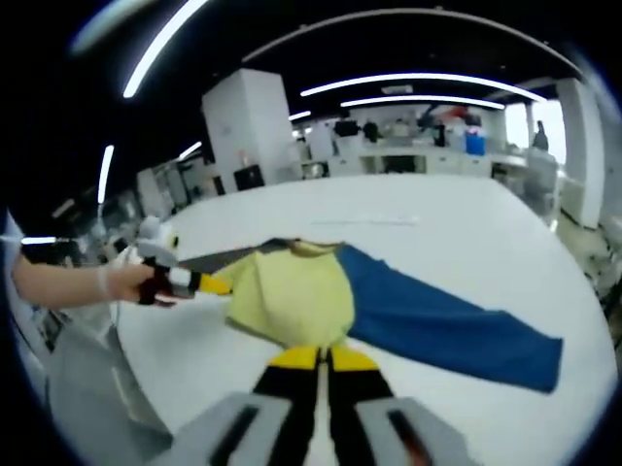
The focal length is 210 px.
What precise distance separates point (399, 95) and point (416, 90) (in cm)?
59.4

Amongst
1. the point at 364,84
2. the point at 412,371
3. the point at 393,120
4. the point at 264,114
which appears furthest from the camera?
the point at 393,120

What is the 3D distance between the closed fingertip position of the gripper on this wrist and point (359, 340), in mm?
121

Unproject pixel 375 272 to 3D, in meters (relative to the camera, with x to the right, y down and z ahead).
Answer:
(0.092, 0.035, 0.326)

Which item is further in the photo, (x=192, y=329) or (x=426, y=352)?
(x=192, y=329)

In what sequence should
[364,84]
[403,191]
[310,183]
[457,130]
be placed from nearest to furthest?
[403,191] < [310,183] < [457,130] < [364,84]

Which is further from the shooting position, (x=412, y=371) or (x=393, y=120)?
(x=393, y=120)

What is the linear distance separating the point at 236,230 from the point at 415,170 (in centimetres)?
303.6

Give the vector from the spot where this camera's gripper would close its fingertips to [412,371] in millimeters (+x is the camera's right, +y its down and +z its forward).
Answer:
(87, 73, 46)

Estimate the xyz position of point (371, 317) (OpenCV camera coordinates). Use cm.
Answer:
(6.8, 8.7, 25.1)

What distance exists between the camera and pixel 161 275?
0.24 meters

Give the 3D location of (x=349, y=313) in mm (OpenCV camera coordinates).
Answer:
(39, 82, 260)

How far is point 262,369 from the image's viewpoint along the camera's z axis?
21.3 centimetres

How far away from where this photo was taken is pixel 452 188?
65.1 cm

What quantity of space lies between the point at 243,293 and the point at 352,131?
14.228 ft

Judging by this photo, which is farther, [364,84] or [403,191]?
[364,84]

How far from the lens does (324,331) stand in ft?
0.78

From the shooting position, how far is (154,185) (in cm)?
407.6

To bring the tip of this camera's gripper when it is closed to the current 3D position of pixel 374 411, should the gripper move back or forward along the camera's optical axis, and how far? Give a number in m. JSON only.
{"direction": "back", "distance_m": 0.074}

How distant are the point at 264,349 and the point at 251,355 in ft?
0.07

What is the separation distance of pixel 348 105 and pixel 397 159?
3398 millimetres

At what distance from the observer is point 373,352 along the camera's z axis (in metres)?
0.21

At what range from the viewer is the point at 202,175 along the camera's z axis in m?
4.82

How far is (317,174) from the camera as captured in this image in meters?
3.26

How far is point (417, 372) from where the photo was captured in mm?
171

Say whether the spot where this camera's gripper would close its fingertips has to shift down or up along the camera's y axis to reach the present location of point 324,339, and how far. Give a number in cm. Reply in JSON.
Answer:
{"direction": "down", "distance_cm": 4.8}

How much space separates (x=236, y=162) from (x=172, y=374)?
3.10 m
